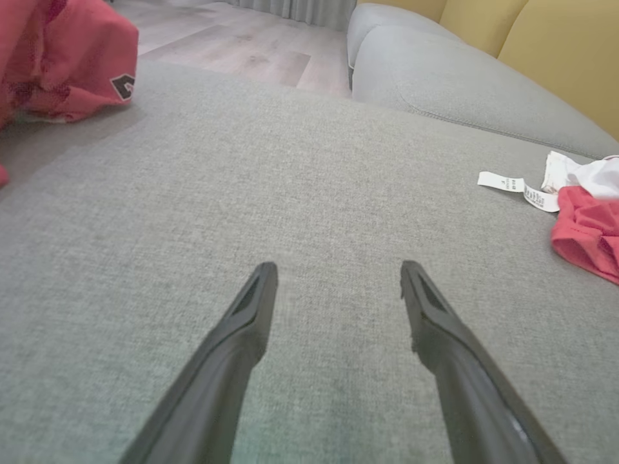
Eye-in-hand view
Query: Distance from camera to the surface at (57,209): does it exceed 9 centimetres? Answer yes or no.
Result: Yes
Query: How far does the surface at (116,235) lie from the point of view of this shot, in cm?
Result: ~15.8 centimetres
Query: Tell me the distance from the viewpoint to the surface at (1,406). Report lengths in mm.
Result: ~103 millimetres
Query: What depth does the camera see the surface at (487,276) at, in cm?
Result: ~16.7 centimetres
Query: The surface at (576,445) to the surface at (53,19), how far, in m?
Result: ~0.350 metres
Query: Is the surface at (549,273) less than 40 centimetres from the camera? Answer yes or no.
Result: Yes
